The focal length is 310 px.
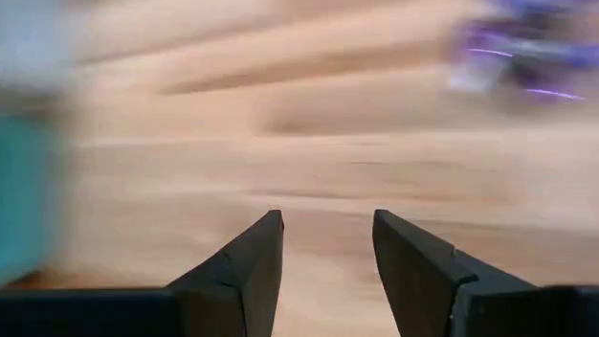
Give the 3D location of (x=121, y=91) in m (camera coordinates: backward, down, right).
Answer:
(-0.339, -0.084, -0.194)

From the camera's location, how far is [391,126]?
0.217 metres

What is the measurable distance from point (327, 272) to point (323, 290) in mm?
15

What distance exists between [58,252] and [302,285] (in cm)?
31.4

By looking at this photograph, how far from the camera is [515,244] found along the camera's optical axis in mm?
184

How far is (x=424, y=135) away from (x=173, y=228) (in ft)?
0.790

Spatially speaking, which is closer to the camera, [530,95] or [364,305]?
[530,95]

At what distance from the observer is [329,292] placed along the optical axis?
234 mm

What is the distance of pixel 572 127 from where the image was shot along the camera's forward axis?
0.569 feet

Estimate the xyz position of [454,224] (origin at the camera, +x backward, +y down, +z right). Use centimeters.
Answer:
(-19.9, 3.6, 10.0)

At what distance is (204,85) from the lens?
28.9 cm

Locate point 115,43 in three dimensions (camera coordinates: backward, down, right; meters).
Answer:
(-0.343, -0.138, -0.203)

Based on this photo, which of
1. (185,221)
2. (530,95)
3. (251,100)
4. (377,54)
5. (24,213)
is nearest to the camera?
(530,95)

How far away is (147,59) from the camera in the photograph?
0.321 meters

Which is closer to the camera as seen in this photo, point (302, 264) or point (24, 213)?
point (302, 264)

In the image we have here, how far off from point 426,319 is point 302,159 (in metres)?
0.182

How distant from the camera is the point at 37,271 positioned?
36.5cm

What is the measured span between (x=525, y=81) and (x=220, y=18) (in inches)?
9.64

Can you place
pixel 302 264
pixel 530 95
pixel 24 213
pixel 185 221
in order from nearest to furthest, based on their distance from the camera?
pixel 530 95
pixel 302 264
pixel 185 221
pixel 24 213

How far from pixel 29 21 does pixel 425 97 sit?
379 millimetres

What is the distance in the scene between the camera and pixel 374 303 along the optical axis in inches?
8.63

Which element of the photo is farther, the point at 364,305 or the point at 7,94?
the point at 7,94

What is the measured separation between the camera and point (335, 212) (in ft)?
0.765
